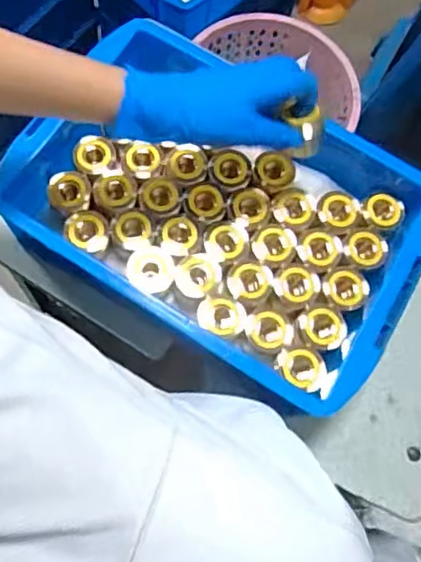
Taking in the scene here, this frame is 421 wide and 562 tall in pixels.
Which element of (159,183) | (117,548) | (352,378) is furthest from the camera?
(159,183)

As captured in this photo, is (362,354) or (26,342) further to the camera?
(362,354)

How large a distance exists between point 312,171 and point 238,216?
97mm

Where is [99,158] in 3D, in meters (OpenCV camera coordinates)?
(-0.107, -0.119, 0.554)

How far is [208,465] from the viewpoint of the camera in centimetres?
38.9

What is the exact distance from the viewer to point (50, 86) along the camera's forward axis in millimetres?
382

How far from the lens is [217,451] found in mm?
394

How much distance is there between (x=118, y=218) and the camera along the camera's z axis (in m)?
0.540

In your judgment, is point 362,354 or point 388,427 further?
point 388,427

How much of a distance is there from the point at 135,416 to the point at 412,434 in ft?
1.063

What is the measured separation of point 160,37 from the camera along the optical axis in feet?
1.831

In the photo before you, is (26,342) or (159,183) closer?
(26,342)

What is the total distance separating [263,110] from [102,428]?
260 mm

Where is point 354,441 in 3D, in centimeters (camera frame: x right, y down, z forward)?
(13.6, 15.0, 58.5)

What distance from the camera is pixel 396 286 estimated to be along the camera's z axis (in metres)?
0.518

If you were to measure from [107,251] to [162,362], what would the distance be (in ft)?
0.405

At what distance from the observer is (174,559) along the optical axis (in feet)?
1.190

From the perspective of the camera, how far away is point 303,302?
1.776 feet

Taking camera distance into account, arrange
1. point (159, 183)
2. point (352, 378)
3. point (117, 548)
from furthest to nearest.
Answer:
1. point (159, 183)
2. point (352, 378)
3. point (117, 548)

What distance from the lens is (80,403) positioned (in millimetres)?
379

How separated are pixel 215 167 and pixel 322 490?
0.301 metres

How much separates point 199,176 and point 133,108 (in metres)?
0.152

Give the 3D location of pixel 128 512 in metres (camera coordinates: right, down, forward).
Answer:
(-0.049, 0.134, 0.356)
